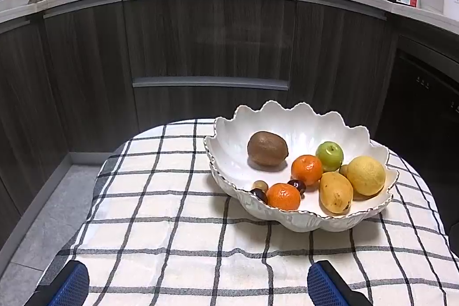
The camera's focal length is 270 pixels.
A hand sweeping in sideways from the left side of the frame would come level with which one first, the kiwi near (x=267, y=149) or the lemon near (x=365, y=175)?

The kiwi.

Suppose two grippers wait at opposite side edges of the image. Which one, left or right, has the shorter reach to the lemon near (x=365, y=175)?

Right.

